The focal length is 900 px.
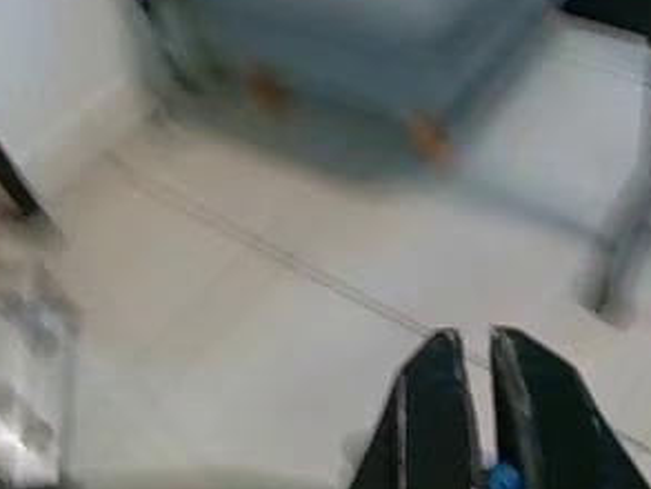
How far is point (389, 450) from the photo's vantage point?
0.272 feet

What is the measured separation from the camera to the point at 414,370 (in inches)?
3.88

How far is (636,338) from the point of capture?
3.509ft

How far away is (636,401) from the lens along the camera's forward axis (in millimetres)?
1018
